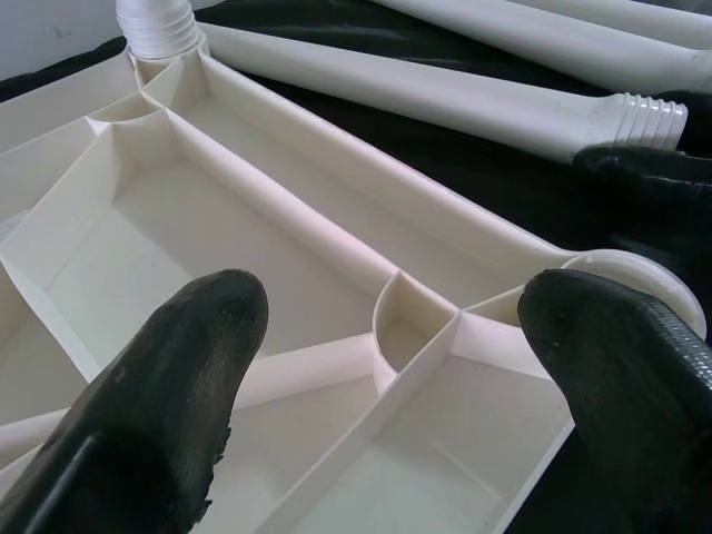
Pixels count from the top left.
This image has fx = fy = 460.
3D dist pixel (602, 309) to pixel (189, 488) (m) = 0.070
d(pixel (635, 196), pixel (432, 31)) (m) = 0.235
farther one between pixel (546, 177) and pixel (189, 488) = pixel (546, 177)
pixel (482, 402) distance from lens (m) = 0.178
